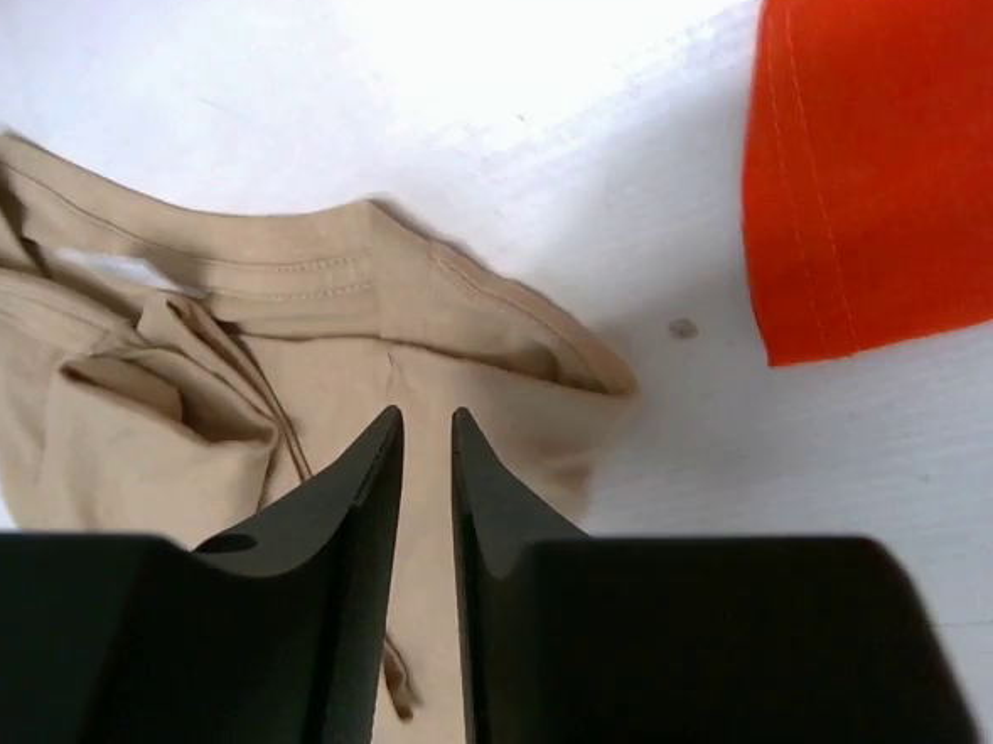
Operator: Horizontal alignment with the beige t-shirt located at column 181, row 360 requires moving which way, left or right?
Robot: left
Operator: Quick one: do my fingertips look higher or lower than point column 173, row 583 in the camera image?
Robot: higher
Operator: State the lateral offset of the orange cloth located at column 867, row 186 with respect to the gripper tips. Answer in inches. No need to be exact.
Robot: right 4
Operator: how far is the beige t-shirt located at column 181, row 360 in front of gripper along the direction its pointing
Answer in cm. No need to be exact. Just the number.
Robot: 5
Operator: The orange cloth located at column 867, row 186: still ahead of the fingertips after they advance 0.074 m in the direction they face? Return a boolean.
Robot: false
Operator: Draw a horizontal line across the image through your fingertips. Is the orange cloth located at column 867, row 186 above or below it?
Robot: above
